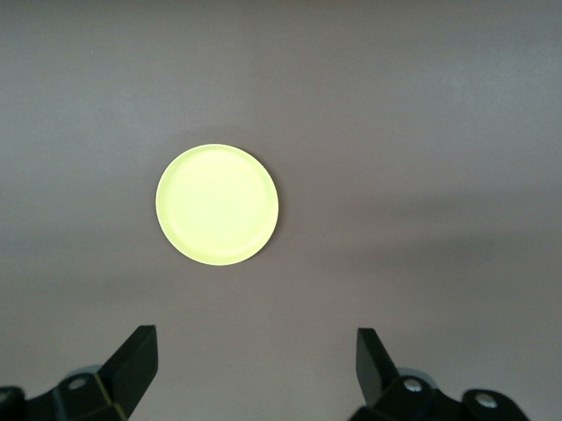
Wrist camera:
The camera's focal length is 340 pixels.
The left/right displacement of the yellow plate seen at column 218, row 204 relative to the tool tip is 3.4 inches left.
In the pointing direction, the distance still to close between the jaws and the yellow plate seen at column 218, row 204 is 14.6 inches.
